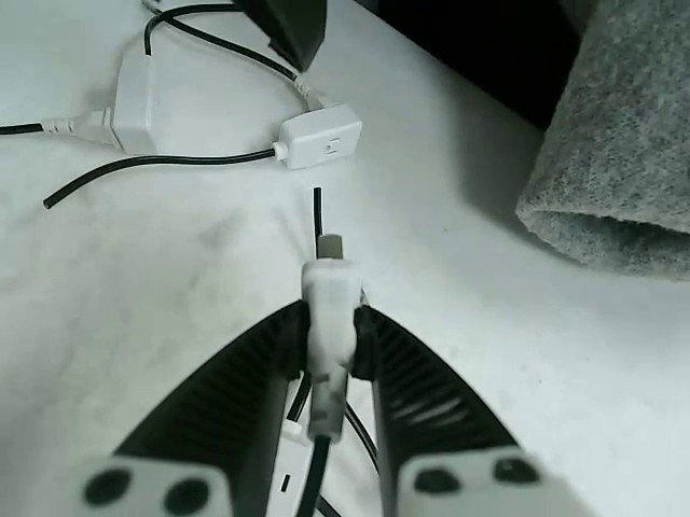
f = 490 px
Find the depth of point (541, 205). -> 27.9 cm.
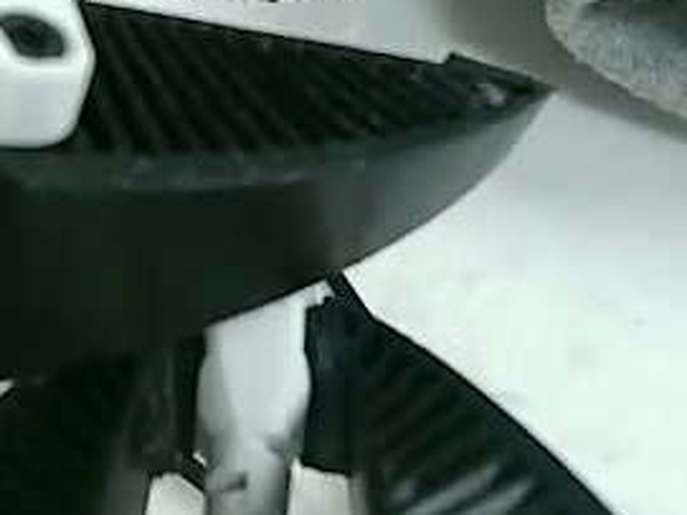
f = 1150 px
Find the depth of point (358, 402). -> 11.6 cm.
